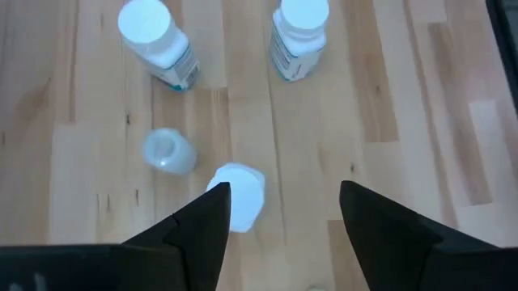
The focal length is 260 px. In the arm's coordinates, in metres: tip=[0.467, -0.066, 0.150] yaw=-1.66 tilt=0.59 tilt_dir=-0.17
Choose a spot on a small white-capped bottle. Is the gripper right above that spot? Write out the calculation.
Small white-capped bottle: at (239, 194)
Going straight down, the gripper lands at: (263, 204)
Error right in the picture: about -0.021 m
Error up in the picture: about 0.004 m
Picture right, in the arm's axes = (cos(yaw), sin(yaw)) = (cos(-1.66), sin(-1.66)) = (-0.089, -0.996)
Picture up, in the arm's axes = (-sin(yaw), cos(yaw)) = (0.996, -0.089)
Move = error right * picture right + error up * picture up = -0.021 * (-0.089, -0.996) + 0.004 * (0.996, -0.089) = (0.006, 0.021) m
Goal = tip + move = (0.467, -0.066) + (0.006, 0.021) = (0.473, -0.045) m
Distance to move = sqrt(0.006^2 + 0.021^2) = 0.022 m
Lined up (within 0.02 m)? 0.022 >= 0.02, so no
